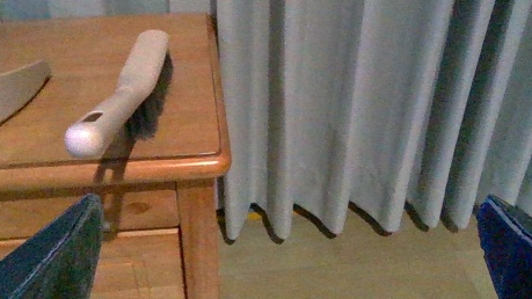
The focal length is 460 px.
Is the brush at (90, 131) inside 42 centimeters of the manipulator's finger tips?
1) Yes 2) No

1

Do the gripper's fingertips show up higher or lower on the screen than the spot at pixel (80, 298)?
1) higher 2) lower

1

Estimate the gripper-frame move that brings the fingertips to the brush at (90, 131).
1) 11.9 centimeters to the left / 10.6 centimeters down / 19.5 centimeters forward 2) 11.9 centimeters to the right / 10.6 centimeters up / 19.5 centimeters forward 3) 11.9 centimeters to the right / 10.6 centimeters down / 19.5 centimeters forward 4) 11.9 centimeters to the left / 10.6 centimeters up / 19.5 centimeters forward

1

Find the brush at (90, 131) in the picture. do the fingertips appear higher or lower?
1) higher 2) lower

2

